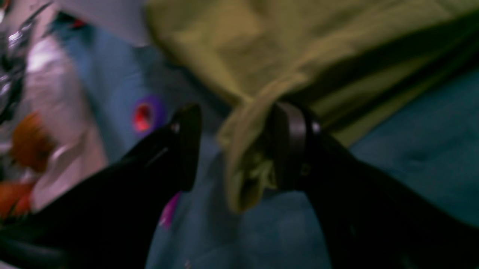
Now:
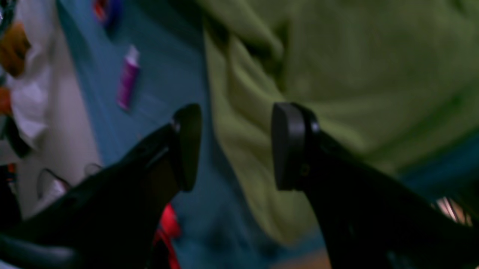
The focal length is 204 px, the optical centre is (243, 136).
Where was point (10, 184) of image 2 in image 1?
out of view
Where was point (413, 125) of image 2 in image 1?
out of view
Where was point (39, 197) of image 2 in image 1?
out of view
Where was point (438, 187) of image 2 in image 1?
out of view
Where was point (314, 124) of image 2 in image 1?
on the gripper
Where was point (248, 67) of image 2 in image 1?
hidden
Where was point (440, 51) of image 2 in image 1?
out of view
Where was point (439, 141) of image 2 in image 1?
out of view
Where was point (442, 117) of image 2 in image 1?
out of view
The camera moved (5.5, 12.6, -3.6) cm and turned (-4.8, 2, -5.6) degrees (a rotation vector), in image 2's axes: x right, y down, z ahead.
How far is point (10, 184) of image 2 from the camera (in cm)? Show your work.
In image 1: out of view, so can't triangulate
Estimated depth ≈ 53.9 cm
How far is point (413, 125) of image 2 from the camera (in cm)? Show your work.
In image 1: out of view, so can't triangulate
Estimated depth ≈ 14.8 cm
